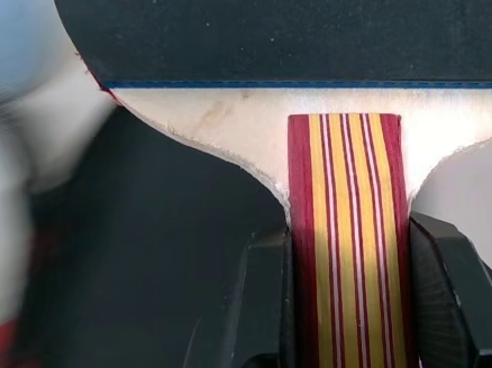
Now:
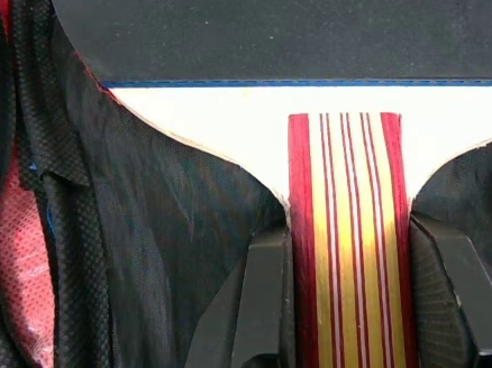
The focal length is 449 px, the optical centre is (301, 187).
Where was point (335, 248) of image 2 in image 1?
moved
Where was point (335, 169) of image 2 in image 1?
moved
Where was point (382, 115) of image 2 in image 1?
moved
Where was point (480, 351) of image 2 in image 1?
on the gripper
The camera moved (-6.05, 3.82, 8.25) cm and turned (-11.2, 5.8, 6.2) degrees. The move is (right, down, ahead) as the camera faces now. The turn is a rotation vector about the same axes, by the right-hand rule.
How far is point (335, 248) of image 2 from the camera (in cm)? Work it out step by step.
Same point in image 1: it moved, so can't triangulate
Estimated depth ≈ 8.6 cm
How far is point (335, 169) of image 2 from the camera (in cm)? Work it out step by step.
Same point in image 1: it moved, so can't triangulate
Estimated depth ≈ 9.4 cm
